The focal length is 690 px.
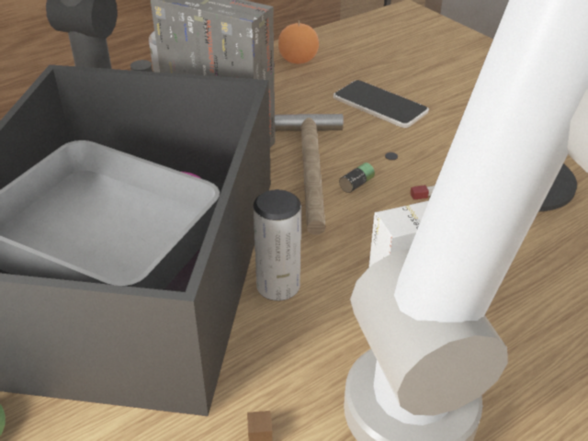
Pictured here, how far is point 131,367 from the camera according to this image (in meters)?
0.672

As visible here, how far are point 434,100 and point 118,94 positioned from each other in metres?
0.550

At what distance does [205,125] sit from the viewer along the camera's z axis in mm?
951

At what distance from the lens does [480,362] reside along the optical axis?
1.936 ft

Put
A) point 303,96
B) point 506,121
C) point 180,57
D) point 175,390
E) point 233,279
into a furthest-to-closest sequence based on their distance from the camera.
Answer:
point 303,96
point 180,57
point 233,279
point 175,390
point 506,121

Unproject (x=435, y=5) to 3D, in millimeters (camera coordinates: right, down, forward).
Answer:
(328, -501, 1611)

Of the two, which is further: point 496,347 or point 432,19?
point 432,19

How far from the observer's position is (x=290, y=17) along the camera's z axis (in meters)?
1.692

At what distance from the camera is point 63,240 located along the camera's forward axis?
2.488ft

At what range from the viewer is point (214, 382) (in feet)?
2.380

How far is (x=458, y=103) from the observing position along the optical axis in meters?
1.194

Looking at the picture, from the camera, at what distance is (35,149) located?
897mm

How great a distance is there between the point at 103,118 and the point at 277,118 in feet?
0.910

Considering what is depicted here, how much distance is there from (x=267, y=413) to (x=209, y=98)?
435 millimetres

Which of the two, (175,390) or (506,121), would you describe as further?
(175,390)

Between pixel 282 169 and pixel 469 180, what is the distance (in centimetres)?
55.7

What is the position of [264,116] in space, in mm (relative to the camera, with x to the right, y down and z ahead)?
(-39, -135, 894)
